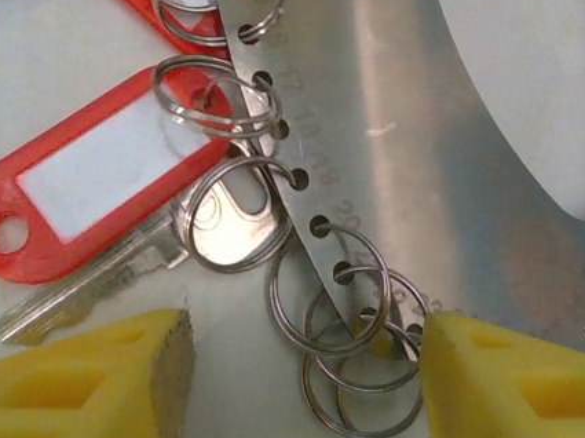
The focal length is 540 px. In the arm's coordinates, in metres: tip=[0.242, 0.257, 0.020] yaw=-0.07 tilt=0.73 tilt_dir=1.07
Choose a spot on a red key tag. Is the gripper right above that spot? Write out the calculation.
Red key tag: at (83, 183)
Going straight down, the gripper lands at: (293, 329)
Gap right in the image ≈ -0.039 m
Gap up in the image ≈ 0.025 m
Image right, in the arm's axes = (cos(yaw), sin(yaw)) = (cos(-0.07), sin(-0.07)) = (0.998, -0.070)
Image up, in the arm's axes = (-sin(yaw), cos(yaw)) = (0.070, 0.998)
Move = gap right × image right + gap up × image up = -0.039 × (0.998, -0.070) + 0.025 × (0.070, 0.998) = (-0.037, 0.028) m
Target = tip + move = (0.242, 0.257) + (-0.037, 0.028) = (0.205, 0.285) m
Distance to move = √((-0.037)² + 0.028²) = 0.046 m
Lined up (within 0.02 m)? 0.046 ≥ 0.02, so no
